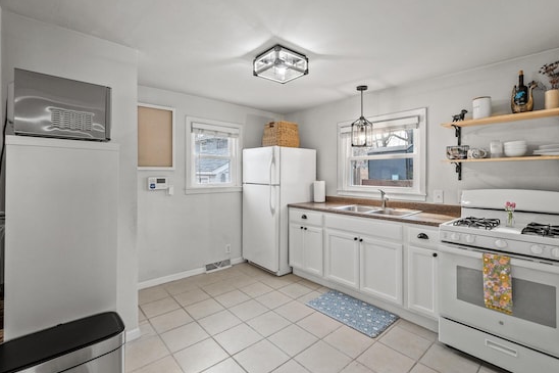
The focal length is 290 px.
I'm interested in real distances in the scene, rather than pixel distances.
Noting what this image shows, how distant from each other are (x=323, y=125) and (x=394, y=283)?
2358 mm

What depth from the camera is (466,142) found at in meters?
2.78

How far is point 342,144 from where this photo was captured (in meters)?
3.96

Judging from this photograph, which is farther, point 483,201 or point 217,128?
point 217,128

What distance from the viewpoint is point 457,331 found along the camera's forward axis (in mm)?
2142

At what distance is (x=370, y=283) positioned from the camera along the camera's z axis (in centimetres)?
290

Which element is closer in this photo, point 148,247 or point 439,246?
point 439,246

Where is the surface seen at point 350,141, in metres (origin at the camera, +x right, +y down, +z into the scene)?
(0.96, -0.61, 3.87)

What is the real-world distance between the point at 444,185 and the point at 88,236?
3079 mm

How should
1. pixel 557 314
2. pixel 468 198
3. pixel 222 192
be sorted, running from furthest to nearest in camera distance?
pixel 222 192
pixel 468 198
pixel 557 314

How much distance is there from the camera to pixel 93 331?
148 cm

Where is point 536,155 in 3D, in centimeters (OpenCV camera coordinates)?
(210, -25, 231)

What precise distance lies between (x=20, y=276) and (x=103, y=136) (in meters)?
0.80

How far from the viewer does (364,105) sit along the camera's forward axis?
3667mm

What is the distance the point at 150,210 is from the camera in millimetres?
3474

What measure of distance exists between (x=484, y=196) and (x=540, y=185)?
1.31 feet

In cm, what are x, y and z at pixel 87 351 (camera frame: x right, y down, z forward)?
(-88, 75, 137)

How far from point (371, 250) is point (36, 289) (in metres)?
2.56

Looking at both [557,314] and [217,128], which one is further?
[217,128]

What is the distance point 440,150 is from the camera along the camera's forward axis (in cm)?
301

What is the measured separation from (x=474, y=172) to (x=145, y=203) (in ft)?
11.6

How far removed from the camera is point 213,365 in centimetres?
210

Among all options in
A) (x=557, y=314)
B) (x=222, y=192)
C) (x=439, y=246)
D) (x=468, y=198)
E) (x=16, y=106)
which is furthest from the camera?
(x=222, y=192)
